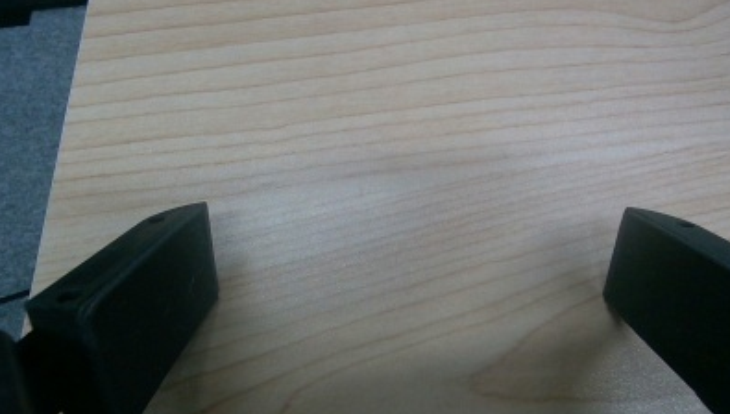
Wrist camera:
Of pixel 261,60 and pixel 568,401, which is a longer way from the camera?
=> My answer is pixel 261,60.
How far away from the viewer does pixel 63,246 sit (mm)?
=> Approximately 111 millimetres.
How far into the scene is pixel 315,174, counting from the camera (mm)?
=> Close to 117 millimetres.
Pixel 361,23 and pixel 274,233: which of them is farther from the lens?
=> It's pixel 361,23.
How far from the camera would you say pixel 629,82 is (mm)?
=> About 127 millimetres.
